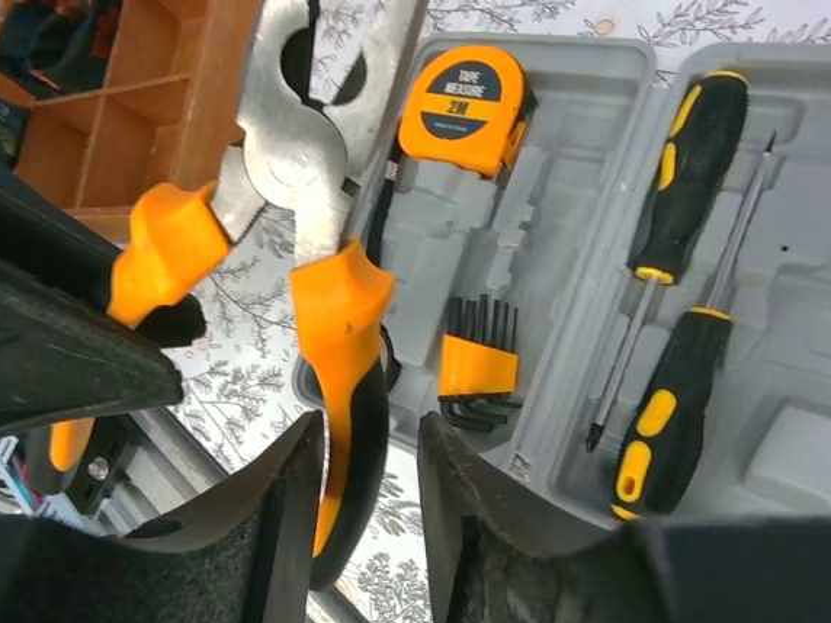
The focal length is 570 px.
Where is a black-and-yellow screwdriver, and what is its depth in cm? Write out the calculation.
Position in the image: (698, 153)
Endpoints: (587, 450), (728, 72)
Size in the image = √((728 − 587)² + (450 − 72)²) = 403 px
True size ≈ 15.7 cm
Depth = focal length × true size ÷ size in the image = 570 × 15.7 ÷ 403 = 22.2 cm
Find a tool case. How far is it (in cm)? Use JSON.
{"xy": [549, 243], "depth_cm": 25.8}
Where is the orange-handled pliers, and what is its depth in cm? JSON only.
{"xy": [301, 151], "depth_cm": 10.3}
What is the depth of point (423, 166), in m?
0.282
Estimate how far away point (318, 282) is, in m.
0.113
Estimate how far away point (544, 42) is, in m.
0.260
